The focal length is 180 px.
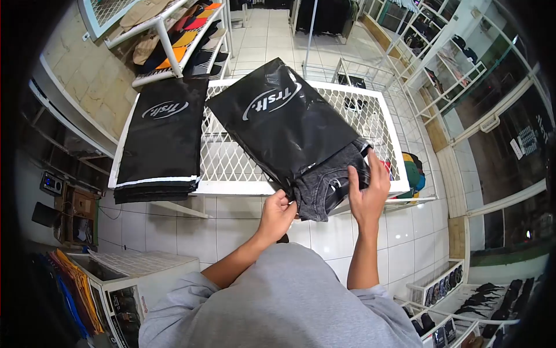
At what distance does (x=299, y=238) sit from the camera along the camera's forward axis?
1.44 meters

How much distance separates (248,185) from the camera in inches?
16.71

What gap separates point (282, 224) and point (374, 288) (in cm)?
28.3

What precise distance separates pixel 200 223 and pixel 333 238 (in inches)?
46.57

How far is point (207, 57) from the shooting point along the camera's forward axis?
3.009 feet

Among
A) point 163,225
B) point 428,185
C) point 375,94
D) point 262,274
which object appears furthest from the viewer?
point 428,185

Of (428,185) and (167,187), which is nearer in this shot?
(167,187)

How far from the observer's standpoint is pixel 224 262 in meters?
0.34

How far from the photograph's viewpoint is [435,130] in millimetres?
1799

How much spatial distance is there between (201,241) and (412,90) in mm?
3219

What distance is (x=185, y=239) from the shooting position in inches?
50.68

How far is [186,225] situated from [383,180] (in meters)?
1.55

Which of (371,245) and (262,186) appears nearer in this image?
(371,245)

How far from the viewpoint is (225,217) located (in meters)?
1.38

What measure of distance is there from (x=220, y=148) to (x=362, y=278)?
48.5 centimetres

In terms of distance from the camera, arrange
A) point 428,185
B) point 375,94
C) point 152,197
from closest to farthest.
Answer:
point 152,197, point 375,94, point 428,185

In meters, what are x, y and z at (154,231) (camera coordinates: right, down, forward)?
(-1.257, 0.549, 1.253)

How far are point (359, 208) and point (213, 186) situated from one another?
0.34 meters

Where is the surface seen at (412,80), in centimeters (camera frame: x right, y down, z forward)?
(187.7, -139.3, 194.2)

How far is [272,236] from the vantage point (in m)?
0.34

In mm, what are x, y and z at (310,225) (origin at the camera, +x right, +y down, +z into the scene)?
(192, 444, 1472)

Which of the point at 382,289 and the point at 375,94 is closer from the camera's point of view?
the point at 382,289

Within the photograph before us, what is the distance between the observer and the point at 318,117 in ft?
1.40
